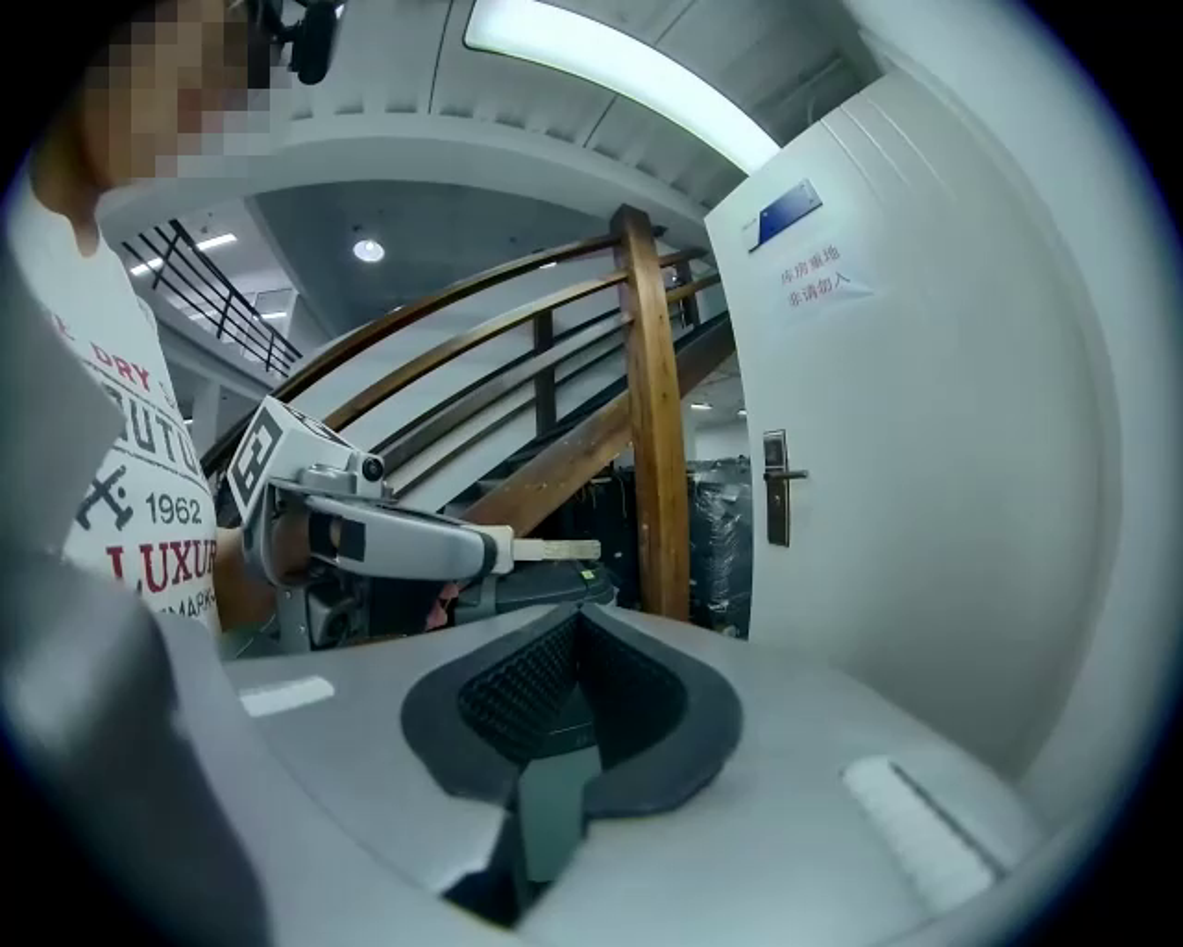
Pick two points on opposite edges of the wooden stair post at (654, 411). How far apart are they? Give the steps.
Actual span ≈ 20.1 cm
Edge pixels: (630, 414), (678, 410)
Span in pixels = √((678 - 630)² + (414 - 410)²) = 48 px
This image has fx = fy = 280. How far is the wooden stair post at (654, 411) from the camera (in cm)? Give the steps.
Distance from the camera = focal length · actual span / span in pixels = 280 · 20.1 / 48 = 117.2 cm
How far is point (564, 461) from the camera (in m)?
1.063
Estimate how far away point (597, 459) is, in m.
1.127
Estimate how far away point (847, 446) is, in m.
0.555
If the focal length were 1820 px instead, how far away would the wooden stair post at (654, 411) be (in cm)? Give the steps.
Distance from the camera = focal length · actual span / span in pixels = 1820 · 20.1 / 48 = 762.1 cm
